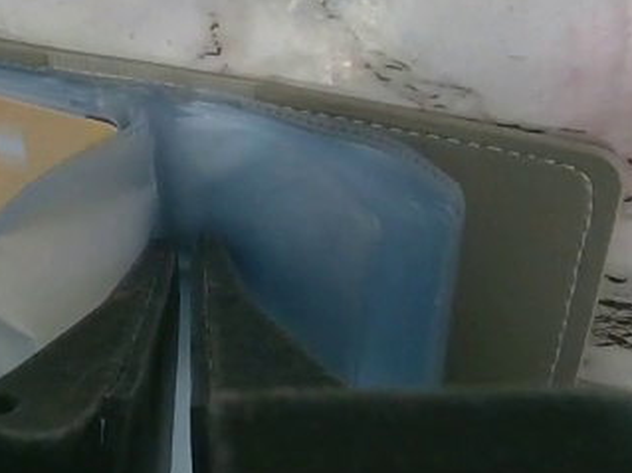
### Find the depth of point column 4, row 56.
151 millimetres.

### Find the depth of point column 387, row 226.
133 millimetres.

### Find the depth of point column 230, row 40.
130 millimetres.

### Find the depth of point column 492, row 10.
112 millimetres.

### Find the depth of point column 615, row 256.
123 millimetres.

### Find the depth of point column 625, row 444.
35 millimetres.

